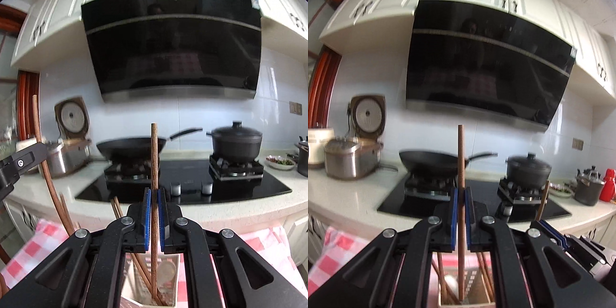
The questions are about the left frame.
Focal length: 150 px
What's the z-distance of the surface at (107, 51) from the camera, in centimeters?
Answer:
I'd say 58.0 cm.
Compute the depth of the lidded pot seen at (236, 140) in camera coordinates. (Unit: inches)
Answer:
The depth is 18.8 in.
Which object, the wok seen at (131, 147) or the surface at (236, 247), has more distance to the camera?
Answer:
The more distant is the wok seen at (131, 147).
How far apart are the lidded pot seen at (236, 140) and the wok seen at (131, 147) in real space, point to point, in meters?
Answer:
Just about 0.382 m.
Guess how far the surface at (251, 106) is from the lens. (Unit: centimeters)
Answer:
Roughly 77.3 cm.
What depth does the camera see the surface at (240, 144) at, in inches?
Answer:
I'd say 18.8 in.
